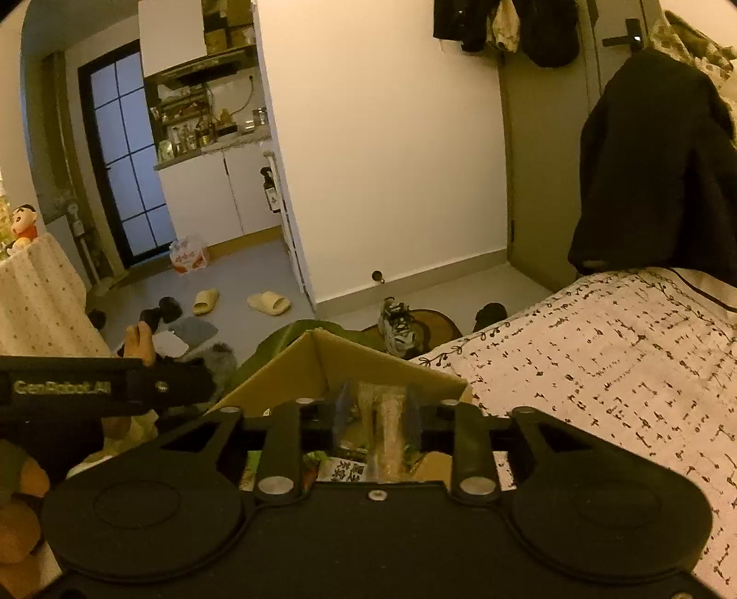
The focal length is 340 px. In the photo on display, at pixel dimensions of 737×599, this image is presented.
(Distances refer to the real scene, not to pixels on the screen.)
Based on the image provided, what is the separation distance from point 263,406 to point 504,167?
55.03 inches

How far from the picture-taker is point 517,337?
1.205 feet

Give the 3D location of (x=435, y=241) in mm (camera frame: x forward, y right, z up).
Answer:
(1371, 231, 250)

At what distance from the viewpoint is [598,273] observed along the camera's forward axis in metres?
0.460

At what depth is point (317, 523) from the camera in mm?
47

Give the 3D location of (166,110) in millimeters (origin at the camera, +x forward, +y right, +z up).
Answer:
(1950, -1617, 1472)

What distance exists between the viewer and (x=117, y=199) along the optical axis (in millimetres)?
2146

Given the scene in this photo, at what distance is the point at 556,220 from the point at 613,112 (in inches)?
32.49

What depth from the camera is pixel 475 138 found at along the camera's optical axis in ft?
4.009

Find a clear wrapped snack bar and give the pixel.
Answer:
(385, 429)

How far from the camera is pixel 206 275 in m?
1.912

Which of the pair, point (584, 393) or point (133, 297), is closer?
point (584, 393)

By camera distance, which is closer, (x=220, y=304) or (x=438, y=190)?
(x=438, y=190)

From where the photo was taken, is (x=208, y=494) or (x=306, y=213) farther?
(x=306, y=213)

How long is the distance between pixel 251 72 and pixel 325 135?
180.0 centimetres

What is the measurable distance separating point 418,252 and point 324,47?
86.7 centimetres

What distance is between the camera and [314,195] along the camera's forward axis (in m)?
1.136

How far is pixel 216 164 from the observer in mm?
1945
